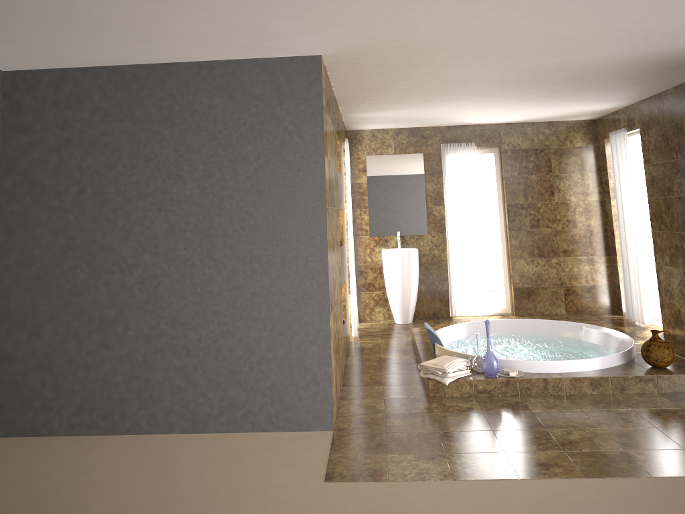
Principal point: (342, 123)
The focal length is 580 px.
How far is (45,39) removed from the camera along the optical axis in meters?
3.55

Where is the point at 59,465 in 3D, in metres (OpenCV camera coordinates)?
(-1.64, 1.98, 3.35)

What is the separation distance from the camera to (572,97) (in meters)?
6.09

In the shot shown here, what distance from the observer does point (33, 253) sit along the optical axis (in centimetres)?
401

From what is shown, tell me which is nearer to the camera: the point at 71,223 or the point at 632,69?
the point at 71,223

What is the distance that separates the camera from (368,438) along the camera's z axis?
3.58m

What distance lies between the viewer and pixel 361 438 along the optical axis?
3589mm

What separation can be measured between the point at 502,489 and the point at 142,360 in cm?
235

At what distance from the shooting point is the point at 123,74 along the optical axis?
4166mm

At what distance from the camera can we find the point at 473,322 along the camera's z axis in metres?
6.05

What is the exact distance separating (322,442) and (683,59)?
3928mm

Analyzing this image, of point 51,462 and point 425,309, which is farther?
point 425,309

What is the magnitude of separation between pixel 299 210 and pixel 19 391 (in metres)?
2.22

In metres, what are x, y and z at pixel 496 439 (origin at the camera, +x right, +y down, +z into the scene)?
(0.93, 1.90, 3.49)

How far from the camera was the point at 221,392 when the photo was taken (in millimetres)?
3798

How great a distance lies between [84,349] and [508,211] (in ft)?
17.8

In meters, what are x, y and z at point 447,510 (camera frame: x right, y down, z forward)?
(0.49, 1.80, 2.69)

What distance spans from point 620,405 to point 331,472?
7.06ft

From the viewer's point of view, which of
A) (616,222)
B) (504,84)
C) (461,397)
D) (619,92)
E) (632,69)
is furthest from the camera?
(616,222)

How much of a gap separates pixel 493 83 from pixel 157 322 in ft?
11.2

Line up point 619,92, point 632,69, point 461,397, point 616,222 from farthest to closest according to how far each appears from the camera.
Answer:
point 616,222, point 619,92, point 632,69, point 461,397

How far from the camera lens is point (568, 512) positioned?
2628 millimetres
